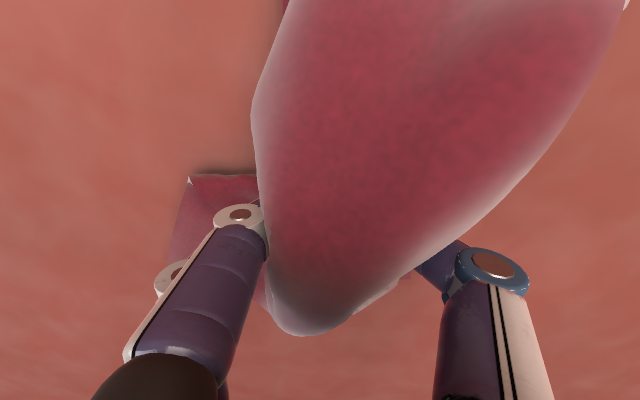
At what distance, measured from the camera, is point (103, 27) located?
0.110 meters

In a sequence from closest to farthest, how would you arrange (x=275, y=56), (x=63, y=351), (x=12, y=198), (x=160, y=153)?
(x=275, y=56) → (x=160, y=153) → (x=12, y=198) → (x=63, y=351)

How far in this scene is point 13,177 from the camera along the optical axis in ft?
0.496

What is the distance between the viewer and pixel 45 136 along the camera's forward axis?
0.137 m

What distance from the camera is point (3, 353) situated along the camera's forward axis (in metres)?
0.260

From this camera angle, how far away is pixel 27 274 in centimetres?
19.5

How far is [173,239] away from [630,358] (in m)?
0.408

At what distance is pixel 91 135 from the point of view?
135 millimetres

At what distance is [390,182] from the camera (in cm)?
5.4

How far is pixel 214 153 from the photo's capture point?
0.136m

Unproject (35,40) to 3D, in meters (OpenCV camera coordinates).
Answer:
(-0.143, -0.080, 0.114)

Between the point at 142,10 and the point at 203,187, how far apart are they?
0.283 ft

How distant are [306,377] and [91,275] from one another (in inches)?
9.07

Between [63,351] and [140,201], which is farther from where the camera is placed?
[63,351]

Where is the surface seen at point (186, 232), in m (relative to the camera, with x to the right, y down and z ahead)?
(-0.094, 0.023, 0.159)

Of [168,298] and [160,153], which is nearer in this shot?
[168,298]

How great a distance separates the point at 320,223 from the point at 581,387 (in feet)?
1.206

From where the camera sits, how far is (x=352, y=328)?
0.207 metres

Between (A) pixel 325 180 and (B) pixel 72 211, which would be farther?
(B) pixel 72 211

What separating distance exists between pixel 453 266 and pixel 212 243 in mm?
79

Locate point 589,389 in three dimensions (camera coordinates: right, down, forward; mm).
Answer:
(278, 195, 233)

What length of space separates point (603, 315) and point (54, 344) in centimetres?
52.5

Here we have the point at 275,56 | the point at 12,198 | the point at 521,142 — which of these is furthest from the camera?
the point at 12,198
